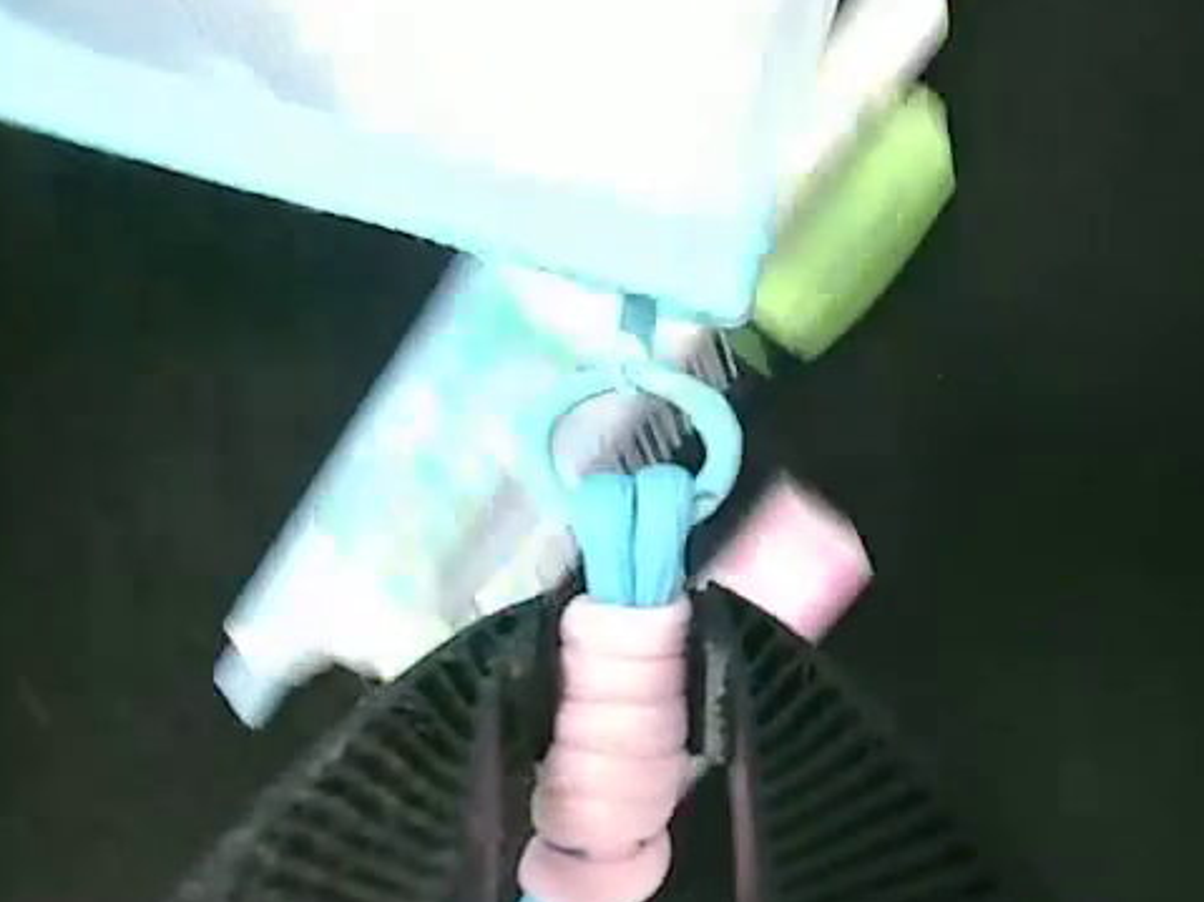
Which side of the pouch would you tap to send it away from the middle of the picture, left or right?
Right
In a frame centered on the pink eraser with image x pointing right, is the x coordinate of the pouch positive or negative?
Negative
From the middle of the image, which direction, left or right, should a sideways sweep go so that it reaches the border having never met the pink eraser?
Left
